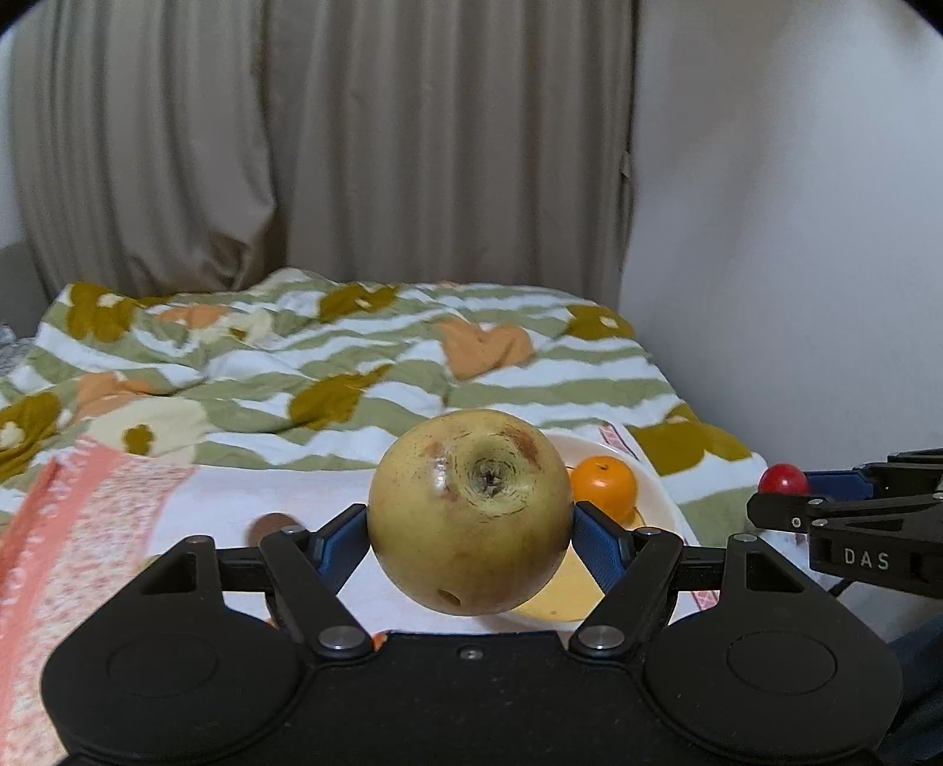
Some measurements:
Estimate the camera-relative 3D coordinates of the large yellow-green apple. Units: inches. Axes: x right, y up, z backward. 0.0, -1.1, -4.6
